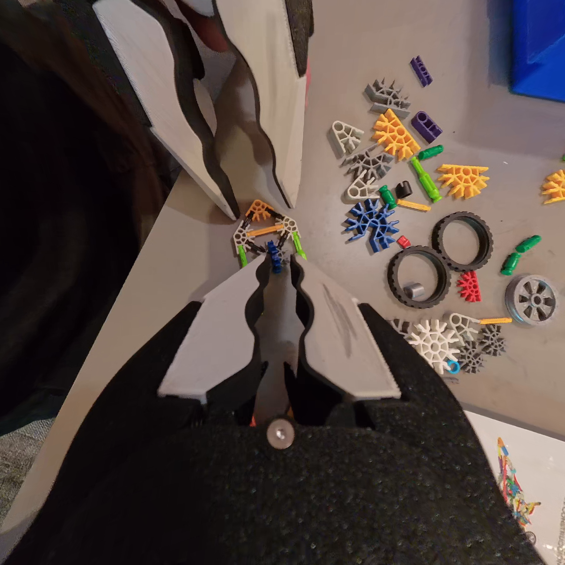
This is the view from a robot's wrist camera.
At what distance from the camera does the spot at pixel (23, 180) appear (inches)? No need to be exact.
6 in
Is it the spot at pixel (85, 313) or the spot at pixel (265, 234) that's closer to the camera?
the spot at pixel (265, 234)
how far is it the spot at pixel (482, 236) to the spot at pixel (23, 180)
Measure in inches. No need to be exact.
13 in
